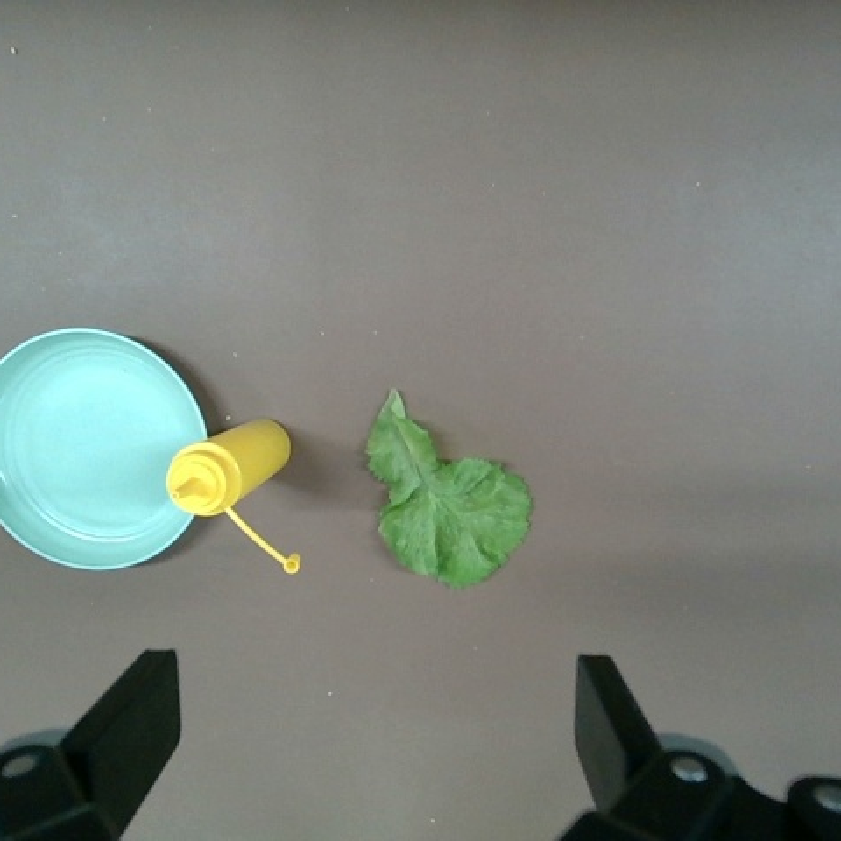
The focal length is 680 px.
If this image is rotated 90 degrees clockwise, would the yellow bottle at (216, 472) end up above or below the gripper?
above

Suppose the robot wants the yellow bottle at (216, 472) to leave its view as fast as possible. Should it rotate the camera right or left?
right

